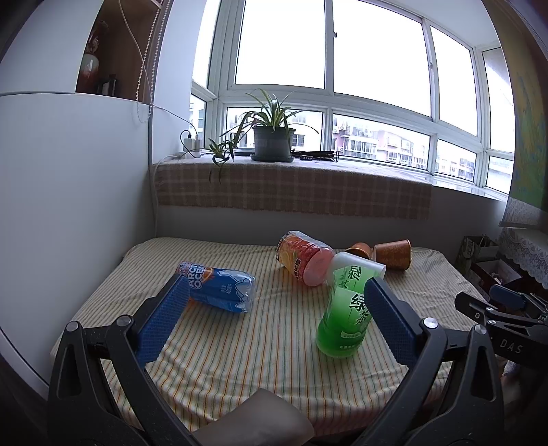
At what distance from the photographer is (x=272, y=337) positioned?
0.262 m

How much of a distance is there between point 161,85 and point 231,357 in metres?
0.758

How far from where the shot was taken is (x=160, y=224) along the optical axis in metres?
0.630

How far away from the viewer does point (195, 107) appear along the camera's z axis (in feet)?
3.288

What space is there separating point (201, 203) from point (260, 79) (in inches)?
39.70

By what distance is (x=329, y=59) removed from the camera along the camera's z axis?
1074mm

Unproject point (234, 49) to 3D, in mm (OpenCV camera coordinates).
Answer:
(-263, -1085, 1030)

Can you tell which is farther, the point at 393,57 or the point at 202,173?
the point at 393,57

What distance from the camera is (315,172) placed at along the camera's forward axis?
1.892 feet

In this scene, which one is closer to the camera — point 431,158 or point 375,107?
point 375,107

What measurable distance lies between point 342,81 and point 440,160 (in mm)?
1002

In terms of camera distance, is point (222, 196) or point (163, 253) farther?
point (222, 196)

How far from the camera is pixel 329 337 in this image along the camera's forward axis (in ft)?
0.726

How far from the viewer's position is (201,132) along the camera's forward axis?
1.161 meters

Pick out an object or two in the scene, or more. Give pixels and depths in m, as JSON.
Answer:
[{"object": "blue Arctic Ocean bottle", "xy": [219, 286], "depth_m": 0.287}]

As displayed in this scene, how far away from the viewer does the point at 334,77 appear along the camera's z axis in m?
1.132

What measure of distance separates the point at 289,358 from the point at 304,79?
141.6 cm

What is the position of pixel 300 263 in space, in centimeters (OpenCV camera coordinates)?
(4.3, 7.9, 35.4)
